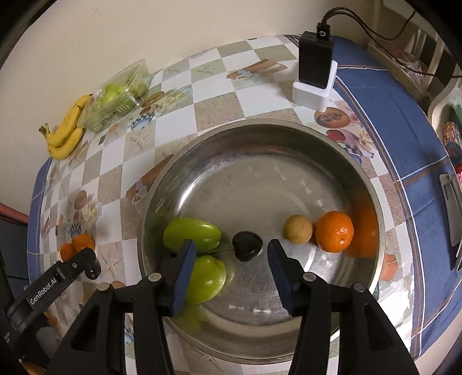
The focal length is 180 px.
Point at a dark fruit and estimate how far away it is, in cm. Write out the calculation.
Location: (247, 245)
Edge pixels: (233, 249), (262, 241)
Size in pixels = sqrt((262 - 233)^2 + (249 - 241)^2) = 30 px
Real size: about 2.6 cm
Distance from the camera = focal length * real size / size in pixels = 180 * 2.6 / 30 = 15.6 cm
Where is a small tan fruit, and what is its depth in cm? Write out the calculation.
Location: (298, 229)
Edge pixels: (291, 243), (304, 216)
Size in pixels = sqrt((304 - 291)^2 + (243 - 216)^2) = 30 px
Real size: about 2.5 cm
Distance from the camera = focal length * real size / size in pixels = 180 * 2.5 / 30 = 15.0 cm
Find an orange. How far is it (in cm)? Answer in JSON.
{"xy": [334, 231], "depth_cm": 12.3}
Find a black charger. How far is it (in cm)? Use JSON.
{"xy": [316, 62], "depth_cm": 13.3}
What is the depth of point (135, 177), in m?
0.224
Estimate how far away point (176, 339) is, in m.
0.148
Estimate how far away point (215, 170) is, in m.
0.192
